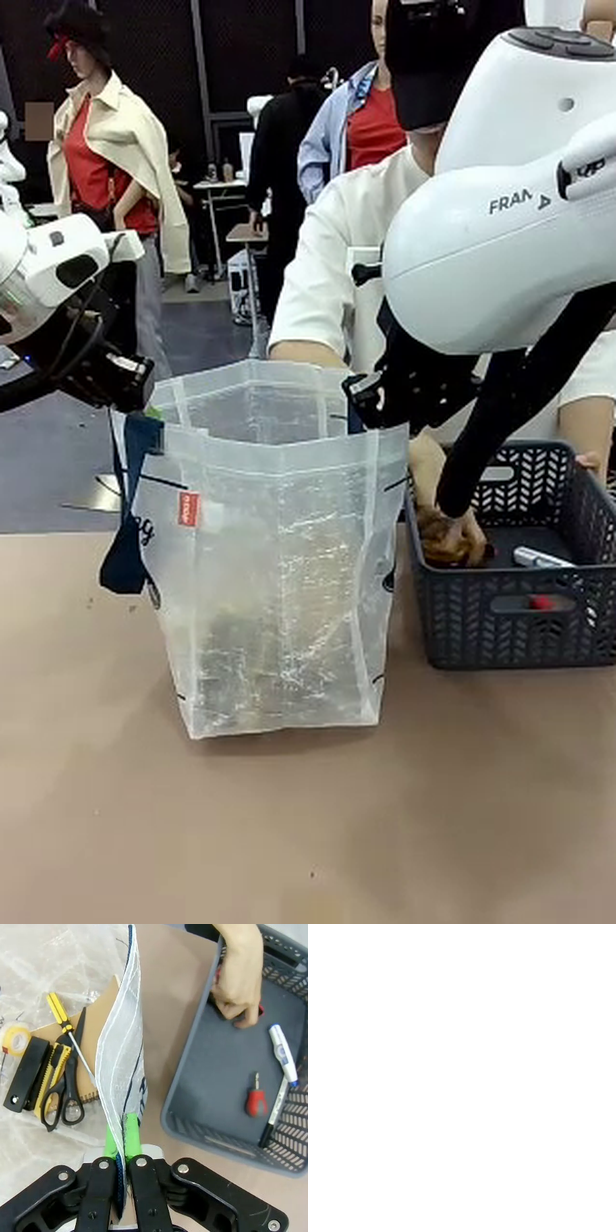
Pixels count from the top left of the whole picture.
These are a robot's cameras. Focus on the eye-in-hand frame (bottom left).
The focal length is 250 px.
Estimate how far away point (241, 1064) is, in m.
0.381
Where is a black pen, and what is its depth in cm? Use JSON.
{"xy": [273, 1115], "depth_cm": 36.2}
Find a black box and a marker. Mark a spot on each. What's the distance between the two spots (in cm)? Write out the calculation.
Black box: pixel (27, 1074), depth ≈ 33.7 cm
Marker: pixel (283, 1053), depth ≈ 35.1 cm
Offset in the image plane ≈ 40.1 cm
Depth offset = 35.1 - 33.7 = 1.4 cm
Straight-line distance = √(offset in the image plane² + depth offset²) = √(40.1² + 1.4²) = 40.1 cm
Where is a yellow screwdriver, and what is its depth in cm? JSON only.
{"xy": [61, 1012], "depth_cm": 33.4}
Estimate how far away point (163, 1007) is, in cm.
40.9
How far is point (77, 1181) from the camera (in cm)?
9.4
